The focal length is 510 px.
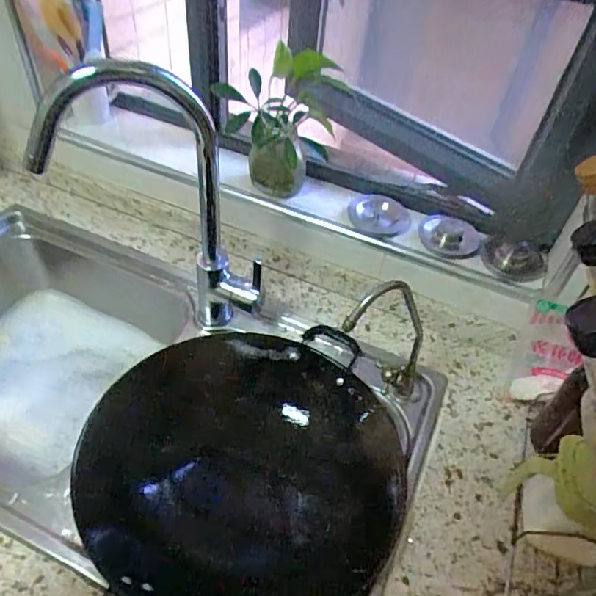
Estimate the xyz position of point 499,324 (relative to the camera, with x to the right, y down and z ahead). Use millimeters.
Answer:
(271, 35, 690)

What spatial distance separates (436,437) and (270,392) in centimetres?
20.9

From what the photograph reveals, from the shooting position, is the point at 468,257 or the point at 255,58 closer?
the point at 468,257

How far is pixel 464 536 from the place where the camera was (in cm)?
54.8

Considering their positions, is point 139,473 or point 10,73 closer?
point 139,473

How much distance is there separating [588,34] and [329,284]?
1.456ft

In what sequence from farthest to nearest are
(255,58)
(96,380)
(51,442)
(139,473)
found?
(255,58) > (96,380) > (51,442) > (139,473)

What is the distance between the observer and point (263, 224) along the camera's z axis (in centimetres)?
76.0

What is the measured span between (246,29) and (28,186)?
0.670 metres

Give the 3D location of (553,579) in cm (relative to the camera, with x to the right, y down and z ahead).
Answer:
(24.6, 27.2, 49.7)

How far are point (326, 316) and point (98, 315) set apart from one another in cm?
41.1

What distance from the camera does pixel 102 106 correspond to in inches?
33.31

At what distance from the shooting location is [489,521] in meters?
0.560

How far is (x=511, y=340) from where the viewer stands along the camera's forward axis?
27.33 inches

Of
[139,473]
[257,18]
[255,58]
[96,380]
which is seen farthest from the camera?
[255,58]

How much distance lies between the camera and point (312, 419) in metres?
0.601

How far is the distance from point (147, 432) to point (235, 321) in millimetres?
207

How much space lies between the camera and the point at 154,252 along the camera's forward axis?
80.7 cm

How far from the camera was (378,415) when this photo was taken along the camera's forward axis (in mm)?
620

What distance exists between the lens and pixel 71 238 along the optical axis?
2.664 feet

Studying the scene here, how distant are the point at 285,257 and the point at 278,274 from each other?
0.112ft

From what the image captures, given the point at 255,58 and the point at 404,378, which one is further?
the point at 255,58

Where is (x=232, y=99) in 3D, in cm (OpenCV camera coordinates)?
(-9.0, -27.2, 70.4)
